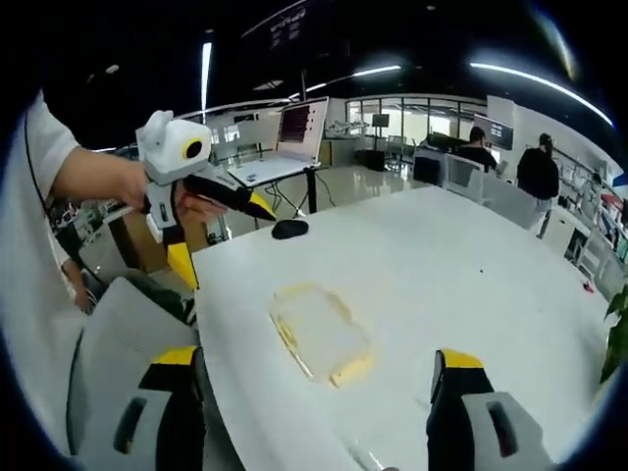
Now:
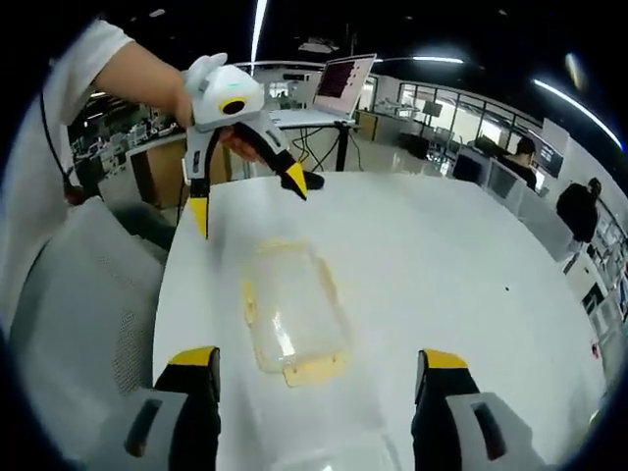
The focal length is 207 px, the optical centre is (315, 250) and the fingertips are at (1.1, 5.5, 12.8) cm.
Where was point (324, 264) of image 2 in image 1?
[333, 295]
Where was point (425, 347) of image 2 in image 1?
[441, 347]
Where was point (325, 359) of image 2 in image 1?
[358, 361]
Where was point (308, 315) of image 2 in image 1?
[335, 335]
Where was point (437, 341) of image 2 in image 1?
[444, 333]
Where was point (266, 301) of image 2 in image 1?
[298, 334]
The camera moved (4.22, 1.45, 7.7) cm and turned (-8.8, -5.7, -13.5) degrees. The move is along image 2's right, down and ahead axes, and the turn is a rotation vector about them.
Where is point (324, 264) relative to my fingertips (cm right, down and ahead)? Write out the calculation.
In image 1: (333, 295)
Lens distortion: small
With the camera's turn undone = (333, 295) rotated by (8.8, 5.7, 13.5) degrees = (346, 268)
Disparity in x = 346 - 324 = 22 px
Pixels from centre = 346 - 315 = 31 px
Depth = (focal length · move right - pixels from centre · move ahead) / disparity = (207 · 4.22 - 31 · 7.7) / 22 = (873.54 - 238.7) / 22 = 634.84 / 22 = 28.9 cm
Right of the camera = (x - centre x) · depth / focal length = (324 - 315) · 28.9 / 207 = 1.3 cm
Down from the camera = (y - centre y) · depth / focal length = (264 - 250) · 28.9 / 207 = 2.0 cm
From the fingertips = (right, down, depth) - fingertips = (1.3, 2.0, 28.9) - (1.1, 5.5, 12.8) = (0.2, -3.5, 16.1) cm
If I closed now, would that point be between the fingertips? no
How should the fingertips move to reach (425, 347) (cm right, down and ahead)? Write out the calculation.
In image 1: (441, 347)
Lens distortion: too large to triangulate
Depth by eye ≈ 21.0 cm
Right of the camera ≈ 13.7 cm
Down from the camera ≈ 12.1 cm
From the fingertips = (right, down, depth) - fingertips = (13.7, 12.1, 21.0) - (1.1, 5.5, 12.8) = (12.6, 6.6, 8.2) cm
If I closed now, would that point be between the fingertips? no
